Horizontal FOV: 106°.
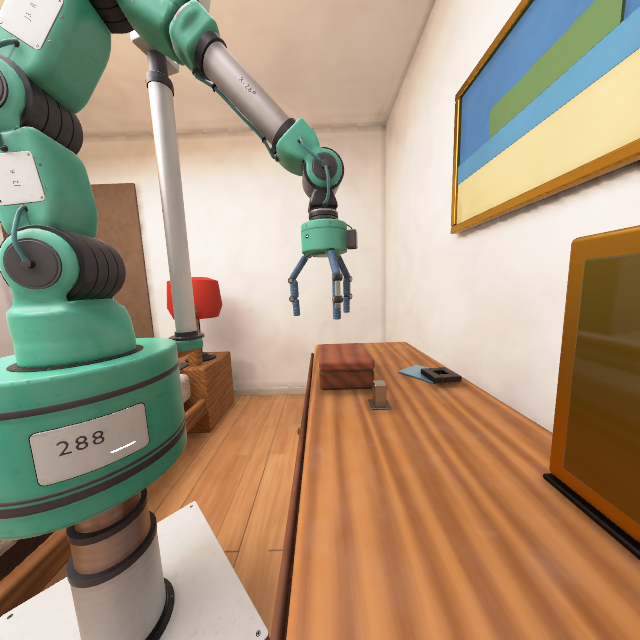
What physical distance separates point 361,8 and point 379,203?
50.03 inches

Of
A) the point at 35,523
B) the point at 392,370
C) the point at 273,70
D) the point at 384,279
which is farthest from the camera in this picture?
the point at 384,279

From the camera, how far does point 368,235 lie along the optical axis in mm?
2457

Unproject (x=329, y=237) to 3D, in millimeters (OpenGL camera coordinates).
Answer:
(19, 164, -474)

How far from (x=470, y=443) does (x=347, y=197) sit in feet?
8.041

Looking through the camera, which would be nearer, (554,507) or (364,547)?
(364,547)

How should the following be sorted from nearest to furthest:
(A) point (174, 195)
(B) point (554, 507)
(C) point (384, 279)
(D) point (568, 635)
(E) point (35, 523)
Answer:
1. (D) point (568, 635)
2. (B) point (554, 507)
3. (E) point (35, 523)
4. (A) point (174, 195)
5. (C) point (384, 279)

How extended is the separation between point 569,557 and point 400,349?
88.1cm

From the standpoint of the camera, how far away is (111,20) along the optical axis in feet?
1.457

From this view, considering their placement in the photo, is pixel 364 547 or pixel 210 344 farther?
pixel 210 344

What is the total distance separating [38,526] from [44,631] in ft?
1.807

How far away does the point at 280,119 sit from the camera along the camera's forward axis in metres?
0.456

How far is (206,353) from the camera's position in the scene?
2.179 metres

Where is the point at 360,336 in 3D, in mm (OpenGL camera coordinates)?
(439, -179, -2593)

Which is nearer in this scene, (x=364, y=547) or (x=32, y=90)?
(x=364, y=547)

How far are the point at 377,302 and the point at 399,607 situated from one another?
95.58 inches

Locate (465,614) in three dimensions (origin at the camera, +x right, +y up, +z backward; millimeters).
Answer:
(131, -265, -215)

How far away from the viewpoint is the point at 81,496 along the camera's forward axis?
1.316ft

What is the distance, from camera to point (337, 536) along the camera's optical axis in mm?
286

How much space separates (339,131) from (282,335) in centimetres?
211.1

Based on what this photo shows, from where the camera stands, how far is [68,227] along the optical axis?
44.3 centimetres

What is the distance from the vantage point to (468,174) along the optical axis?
103.8 cm

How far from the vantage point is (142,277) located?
97.53 inches
